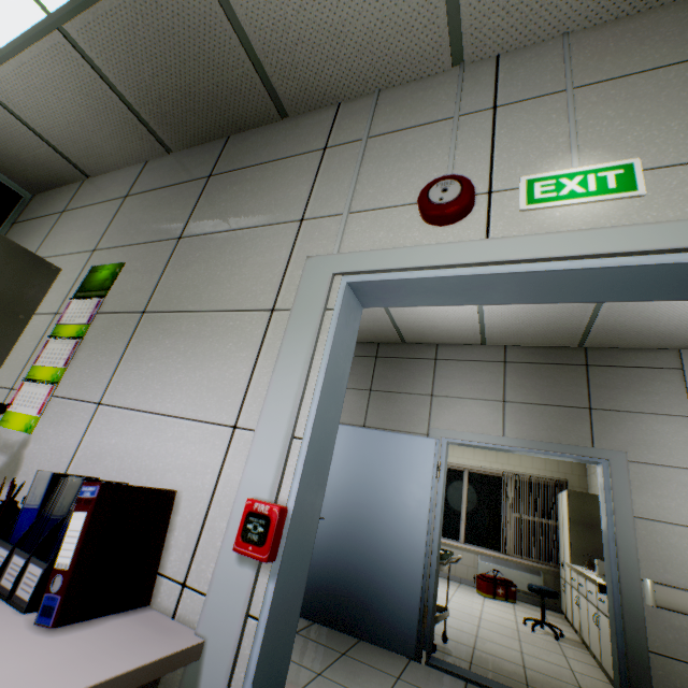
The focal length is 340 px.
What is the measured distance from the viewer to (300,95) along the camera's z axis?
1.95 metres

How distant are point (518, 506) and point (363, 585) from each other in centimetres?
572

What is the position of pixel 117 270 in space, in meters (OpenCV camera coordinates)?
(-1.36, -0.44, 2.06)

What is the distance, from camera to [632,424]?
11.2ft

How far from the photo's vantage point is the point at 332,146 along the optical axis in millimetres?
1783

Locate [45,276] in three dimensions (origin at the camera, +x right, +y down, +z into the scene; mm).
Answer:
(-1977, -445, 2279)

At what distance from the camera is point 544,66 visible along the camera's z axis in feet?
4.77

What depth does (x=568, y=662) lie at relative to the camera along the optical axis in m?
4.06

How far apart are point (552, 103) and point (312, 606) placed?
4.47m

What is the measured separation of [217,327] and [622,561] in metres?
3.87

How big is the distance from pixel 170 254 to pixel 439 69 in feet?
5.55

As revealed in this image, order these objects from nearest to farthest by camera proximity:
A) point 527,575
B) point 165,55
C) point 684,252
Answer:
point 684,252 → point 165,55 → point 527,575

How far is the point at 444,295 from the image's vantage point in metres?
1.30

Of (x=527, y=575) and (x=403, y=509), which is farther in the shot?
(x=527, y=575)

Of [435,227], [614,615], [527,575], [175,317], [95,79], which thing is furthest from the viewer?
[527,575]

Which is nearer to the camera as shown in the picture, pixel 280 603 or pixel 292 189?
pixel 280 603

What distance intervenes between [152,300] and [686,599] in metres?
4.47

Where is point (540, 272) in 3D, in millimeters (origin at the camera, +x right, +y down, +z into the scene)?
(616, -224, 1080)

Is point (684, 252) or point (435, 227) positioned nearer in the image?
point (684, 252)

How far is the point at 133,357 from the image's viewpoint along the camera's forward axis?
1.65 meters

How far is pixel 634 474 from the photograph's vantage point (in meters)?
3.23

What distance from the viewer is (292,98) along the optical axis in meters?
1.97

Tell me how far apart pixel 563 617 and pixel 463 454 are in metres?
3.33
